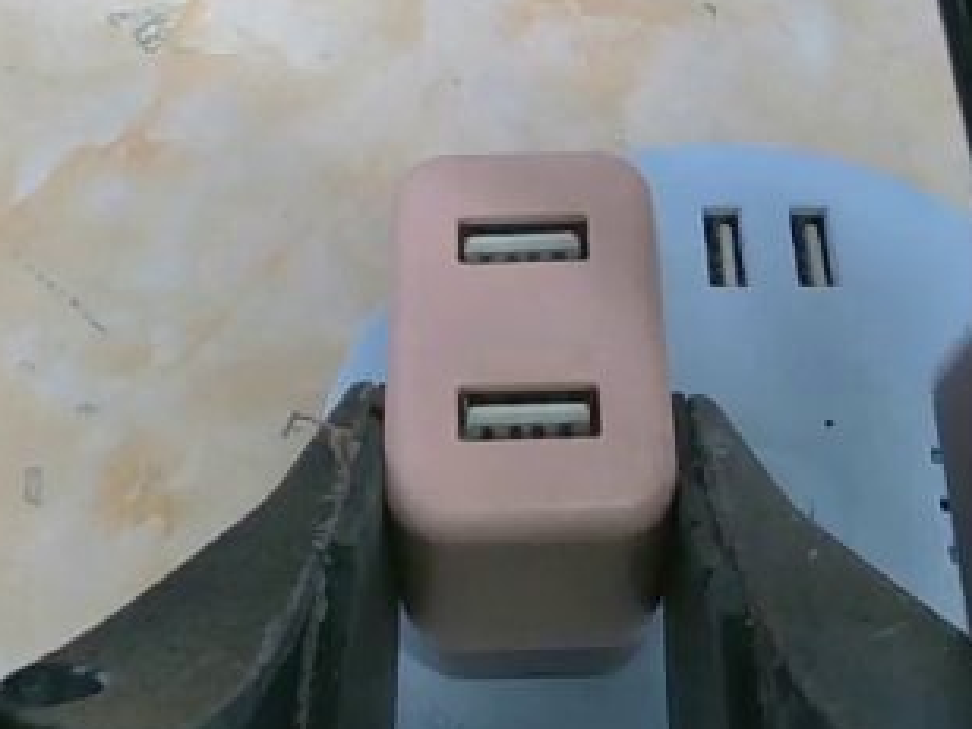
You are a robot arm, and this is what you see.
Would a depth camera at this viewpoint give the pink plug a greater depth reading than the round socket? no
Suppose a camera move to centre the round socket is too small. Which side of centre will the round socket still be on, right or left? right
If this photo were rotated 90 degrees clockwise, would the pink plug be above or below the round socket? above
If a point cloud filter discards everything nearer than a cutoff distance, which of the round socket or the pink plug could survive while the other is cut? the round socket
